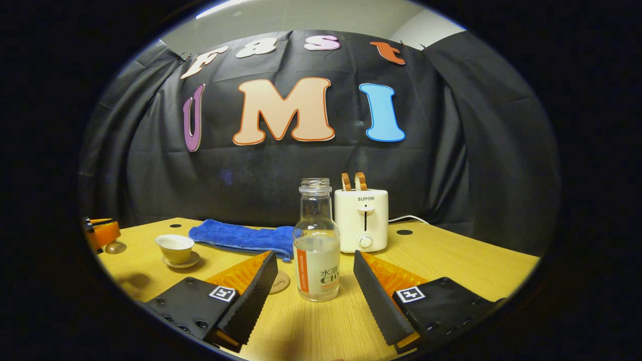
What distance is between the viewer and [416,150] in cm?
60.6

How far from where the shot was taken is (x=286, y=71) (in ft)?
1.943

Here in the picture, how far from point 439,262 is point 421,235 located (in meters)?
0.204

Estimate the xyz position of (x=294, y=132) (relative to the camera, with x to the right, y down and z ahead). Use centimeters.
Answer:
(-10.1, -20.9, 58.8)

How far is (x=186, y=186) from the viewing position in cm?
51.9

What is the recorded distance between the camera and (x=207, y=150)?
0.547m

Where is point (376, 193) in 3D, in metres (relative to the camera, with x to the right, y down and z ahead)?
(0.129, 0.034, 0.360)

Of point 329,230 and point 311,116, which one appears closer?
point 329,230

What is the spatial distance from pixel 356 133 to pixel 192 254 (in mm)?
693

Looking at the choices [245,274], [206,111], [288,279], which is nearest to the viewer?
[245,274]

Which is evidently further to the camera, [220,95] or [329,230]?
[220,95]

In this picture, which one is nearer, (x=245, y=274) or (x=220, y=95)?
(x=245, y=274)

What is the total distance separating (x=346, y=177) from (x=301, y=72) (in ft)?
1.971

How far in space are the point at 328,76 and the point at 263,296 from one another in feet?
2.719

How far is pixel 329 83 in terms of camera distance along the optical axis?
59.7cm

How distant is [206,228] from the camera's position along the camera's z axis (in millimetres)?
418

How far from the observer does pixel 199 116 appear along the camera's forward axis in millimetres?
459

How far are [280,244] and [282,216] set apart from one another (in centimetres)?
24.8

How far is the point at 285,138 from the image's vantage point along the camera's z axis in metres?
0.589

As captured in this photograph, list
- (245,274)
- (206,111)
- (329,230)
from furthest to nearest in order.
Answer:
(206,111), (329,230), (245,274)

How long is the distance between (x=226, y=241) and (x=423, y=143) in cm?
84.2

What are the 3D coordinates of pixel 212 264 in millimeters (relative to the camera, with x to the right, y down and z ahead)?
(-253, 220, 268)

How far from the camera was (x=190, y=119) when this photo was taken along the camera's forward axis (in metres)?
0.514
